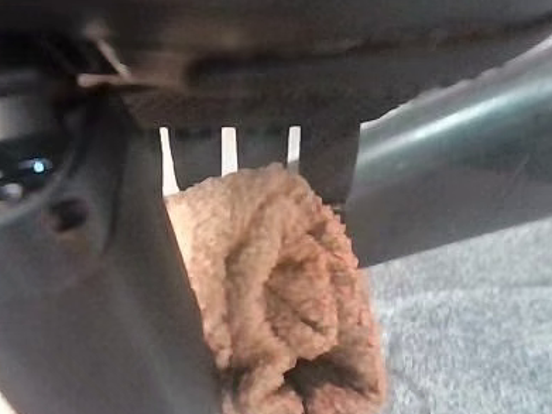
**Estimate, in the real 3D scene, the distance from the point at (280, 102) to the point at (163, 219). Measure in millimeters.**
25

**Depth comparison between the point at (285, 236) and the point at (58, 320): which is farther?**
point at (285, 236)

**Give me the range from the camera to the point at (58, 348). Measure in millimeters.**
60

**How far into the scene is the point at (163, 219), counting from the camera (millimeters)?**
67

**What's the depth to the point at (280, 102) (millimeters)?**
65

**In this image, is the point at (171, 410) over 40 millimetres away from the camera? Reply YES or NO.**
YES.

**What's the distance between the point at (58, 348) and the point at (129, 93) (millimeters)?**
39

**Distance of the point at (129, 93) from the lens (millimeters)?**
61

